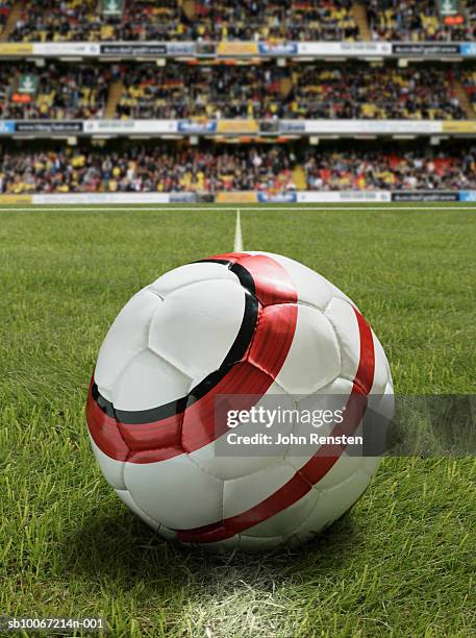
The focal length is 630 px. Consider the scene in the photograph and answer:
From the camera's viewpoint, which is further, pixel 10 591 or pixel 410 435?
pixel 410 435

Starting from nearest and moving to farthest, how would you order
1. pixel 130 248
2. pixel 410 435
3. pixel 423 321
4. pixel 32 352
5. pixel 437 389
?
1. pixel 410 435
2. pixel 437 389
3. pixel 32 352
4. pixel 423 321
5. pixel 130 248

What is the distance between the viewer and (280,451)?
4.44 feet

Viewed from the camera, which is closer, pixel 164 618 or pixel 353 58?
pixel 164 618

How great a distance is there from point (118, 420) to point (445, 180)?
2904 cm

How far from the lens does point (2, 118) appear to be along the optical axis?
27562mm

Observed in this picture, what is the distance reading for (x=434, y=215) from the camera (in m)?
15.6

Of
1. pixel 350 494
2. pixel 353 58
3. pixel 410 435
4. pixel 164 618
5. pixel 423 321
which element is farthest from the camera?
pixel 353 58

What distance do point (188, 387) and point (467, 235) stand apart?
994 centimetres

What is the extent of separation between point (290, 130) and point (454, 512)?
26.6 m

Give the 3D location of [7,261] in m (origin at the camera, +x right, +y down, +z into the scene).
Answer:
(-2.47, -0.62, 6.78)

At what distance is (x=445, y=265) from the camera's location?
667 centimetres

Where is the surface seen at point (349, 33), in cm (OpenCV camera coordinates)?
(505, -1292, 2869)

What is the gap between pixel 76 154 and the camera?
2877cm

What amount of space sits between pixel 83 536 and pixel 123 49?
28.7 metres

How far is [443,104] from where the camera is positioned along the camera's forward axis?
1129 inches

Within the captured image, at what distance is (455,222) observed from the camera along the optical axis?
13.3m

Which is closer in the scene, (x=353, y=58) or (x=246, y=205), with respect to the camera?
(x=246, y=205)

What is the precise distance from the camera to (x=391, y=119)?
27781mm

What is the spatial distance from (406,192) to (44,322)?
22.7 metres

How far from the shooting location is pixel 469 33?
28438mm

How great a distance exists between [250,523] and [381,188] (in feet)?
89.5

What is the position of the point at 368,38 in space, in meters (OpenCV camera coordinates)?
(5.99, -12.92, 29.12)
